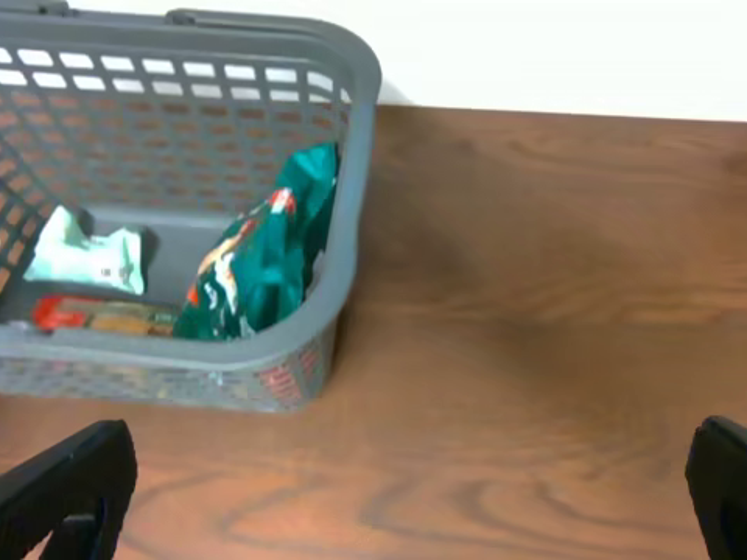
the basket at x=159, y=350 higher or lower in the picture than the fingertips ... higher
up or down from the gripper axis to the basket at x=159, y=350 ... down
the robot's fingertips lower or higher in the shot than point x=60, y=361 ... lower
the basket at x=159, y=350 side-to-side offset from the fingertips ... left: 14.8 centimeters
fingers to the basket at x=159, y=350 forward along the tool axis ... 17.1 centimeters
